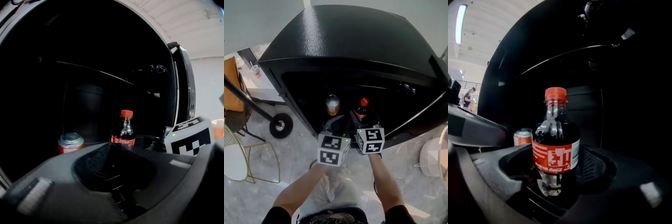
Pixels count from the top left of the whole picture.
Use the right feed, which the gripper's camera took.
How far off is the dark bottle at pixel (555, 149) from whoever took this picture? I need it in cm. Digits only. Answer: 5.4
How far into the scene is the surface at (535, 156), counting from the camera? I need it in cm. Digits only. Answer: 6.2
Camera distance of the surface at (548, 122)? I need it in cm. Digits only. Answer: 6.6
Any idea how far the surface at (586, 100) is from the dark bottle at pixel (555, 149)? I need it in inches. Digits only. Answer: 11.0
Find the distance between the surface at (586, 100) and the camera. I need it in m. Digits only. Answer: 0.290
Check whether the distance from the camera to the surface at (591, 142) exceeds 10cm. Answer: Yep
